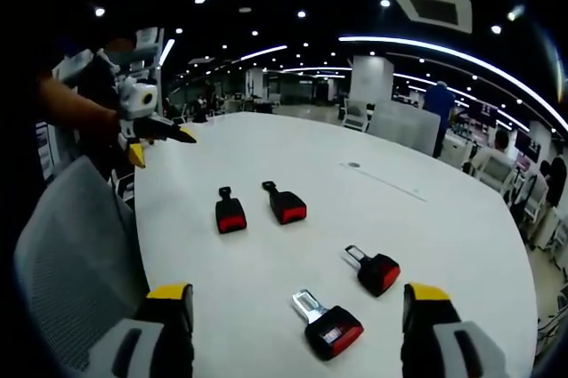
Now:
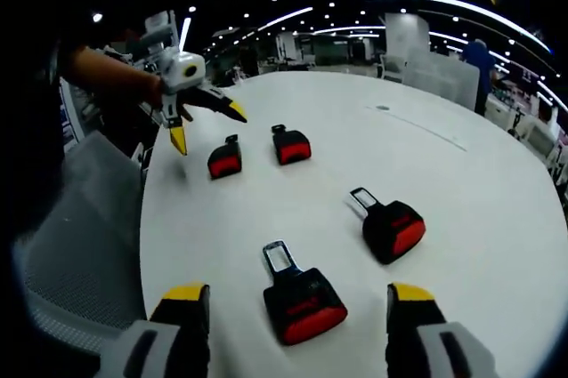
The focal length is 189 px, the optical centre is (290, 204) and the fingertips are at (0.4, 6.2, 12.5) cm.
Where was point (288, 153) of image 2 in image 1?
[289, 214]
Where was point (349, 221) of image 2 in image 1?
[347, 271]
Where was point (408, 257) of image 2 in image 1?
[391, 291]
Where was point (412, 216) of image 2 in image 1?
[392, 263]
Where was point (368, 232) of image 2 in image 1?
[362, 277]
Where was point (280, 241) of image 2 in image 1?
[305, 289]
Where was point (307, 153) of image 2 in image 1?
[303, 215]
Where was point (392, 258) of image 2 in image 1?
[381, 292]
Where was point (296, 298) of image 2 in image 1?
[327, 327]
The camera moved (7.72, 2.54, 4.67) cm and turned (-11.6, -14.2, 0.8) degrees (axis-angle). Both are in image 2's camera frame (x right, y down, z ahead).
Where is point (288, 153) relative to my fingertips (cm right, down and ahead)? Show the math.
Match in image 1: (289, 214)
Lens distortion: small
Corrected for the turn = (289, 214) rotated by (11.6, 14.2, -0.8) degrees = (337, 175)
Parallax in x = 337 - 288 = 49 px
Pixels from centre = 337 - 290 = 47 px
Depth = (focal length * move right - pixels from centre * move ahead) / parallax = (189 * 7.72 - 47 * 4.67) / 49 = (1459.08 - 219.49) / 49 = 1239.59 / 49 = 25.3 cm
Right of the camera ≈ -0.4 cm
Down from the camera ≈ -7.0 cm
Offset = (right, down, depth) - fingertips = (-0.4, -7.0, 25.3) - (0.4, 6.2, 12.5) = (-0.8, -13.2, 12.8) cm
Would the fingertips close on that exact spot? no
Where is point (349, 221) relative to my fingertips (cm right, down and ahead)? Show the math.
Match in image 1: (347, 271)
Lens distortion: too large to triangulate
Depth ≈ 18.2 cm
Right of the camera ≈ 5.9 cm
Down from the camera ≈ 1.7 cm
Offset = (right, down, depth) - fingertips = (5.9, 1.7, 18.2) - (0.4, 6.2, 12.5) = (5.5, -4.5, 5.7) cm
Would the fingertips close on that exact spot? no
